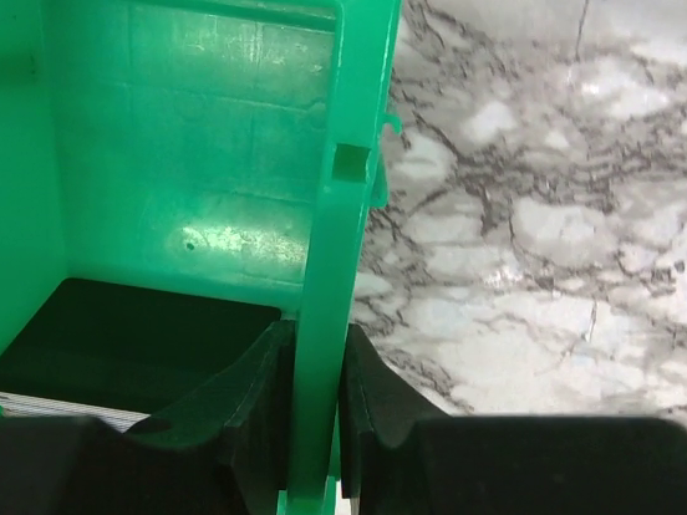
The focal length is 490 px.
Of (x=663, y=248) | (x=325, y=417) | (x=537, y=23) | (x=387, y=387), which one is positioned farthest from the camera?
(x=663, y=248)

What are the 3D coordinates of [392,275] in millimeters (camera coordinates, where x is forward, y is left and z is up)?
(183, -18, -7)

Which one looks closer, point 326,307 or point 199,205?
point 326,307

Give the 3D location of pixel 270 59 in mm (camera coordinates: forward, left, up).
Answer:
(157, 23, 64)

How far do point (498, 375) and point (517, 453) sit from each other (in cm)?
17.7

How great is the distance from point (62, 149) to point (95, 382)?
0.280 ft

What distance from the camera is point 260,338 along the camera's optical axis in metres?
0.123

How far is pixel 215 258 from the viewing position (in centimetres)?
18.5

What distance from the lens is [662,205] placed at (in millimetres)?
168

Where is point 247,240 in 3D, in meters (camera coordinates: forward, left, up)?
(0.182, 0.036, 0.006)

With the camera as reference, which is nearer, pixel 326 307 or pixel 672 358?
pixel 326 307

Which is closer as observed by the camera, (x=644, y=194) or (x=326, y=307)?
(x=326, y=307)

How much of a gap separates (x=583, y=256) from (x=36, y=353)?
7.66 inches

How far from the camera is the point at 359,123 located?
9.3cm

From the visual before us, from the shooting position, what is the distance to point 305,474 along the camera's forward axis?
0.394 feet

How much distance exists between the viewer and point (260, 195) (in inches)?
6.91

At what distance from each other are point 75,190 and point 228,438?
15.0 cm

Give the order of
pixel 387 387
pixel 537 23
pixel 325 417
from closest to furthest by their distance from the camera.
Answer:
pixel 387 387 → pixel 325 417 → pixel 537 23

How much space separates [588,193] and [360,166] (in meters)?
0.108

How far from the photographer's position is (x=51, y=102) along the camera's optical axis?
0.559 ft

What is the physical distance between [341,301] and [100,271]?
12.8 centimetres

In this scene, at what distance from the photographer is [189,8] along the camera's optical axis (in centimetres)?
15.5

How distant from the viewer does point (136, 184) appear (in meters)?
0.177
